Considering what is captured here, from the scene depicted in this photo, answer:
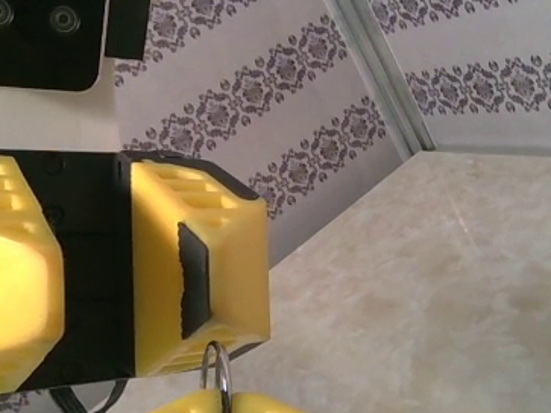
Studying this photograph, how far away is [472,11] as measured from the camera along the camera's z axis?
706 mm

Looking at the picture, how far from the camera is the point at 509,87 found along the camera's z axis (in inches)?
28.78

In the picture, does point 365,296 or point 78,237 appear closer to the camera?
point 78,237

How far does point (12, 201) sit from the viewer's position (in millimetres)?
116

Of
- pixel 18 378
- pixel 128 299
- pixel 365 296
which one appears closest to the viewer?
pixel 18 378

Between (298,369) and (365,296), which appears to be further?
(365,296)

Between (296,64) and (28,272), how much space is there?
777 millimetres

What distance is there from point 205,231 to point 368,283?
0.557 meters

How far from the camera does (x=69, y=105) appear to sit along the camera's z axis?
0.582ft

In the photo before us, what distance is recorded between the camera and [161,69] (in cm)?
75.5

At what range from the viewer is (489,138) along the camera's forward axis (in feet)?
2.668

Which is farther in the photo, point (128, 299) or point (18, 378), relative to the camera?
point (128, 299)

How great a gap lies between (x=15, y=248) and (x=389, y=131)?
859mm

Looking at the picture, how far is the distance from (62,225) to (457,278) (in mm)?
480

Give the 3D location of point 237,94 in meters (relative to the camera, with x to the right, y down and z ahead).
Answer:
(-0.052, -0.151, 0.805)

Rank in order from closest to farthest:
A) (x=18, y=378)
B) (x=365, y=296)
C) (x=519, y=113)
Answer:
1. (x=18, y=378)
2. (x=365, y=296)
3. (x=519, y=113)

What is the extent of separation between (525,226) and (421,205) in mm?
158

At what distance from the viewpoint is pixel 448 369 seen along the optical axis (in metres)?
0.488

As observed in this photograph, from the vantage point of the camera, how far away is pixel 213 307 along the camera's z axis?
10.9 centimetres

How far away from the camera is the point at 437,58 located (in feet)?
2.625

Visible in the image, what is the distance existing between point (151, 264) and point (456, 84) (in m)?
0.730

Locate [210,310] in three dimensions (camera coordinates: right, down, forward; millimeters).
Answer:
(-12, 19, 110)

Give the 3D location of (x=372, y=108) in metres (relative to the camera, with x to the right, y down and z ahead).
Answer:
(0.143, -0.146, 0.902)
